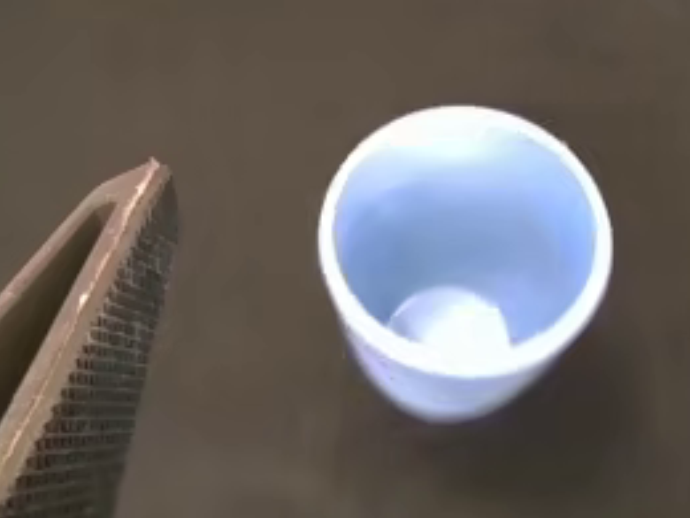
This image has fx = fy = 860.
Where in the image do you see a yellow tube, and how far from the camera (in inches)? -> not in frame
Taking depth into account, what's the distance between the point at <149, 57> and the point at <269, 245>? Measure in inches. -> 4.3 inches
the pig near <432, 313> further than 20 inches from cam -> no pig in this image
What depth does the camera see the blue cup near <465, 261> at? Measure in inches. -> 12.1 inches
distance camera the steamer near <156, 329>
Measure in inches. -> not in frame
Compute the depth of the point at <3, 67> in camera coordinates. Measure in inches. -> 15.4 inches
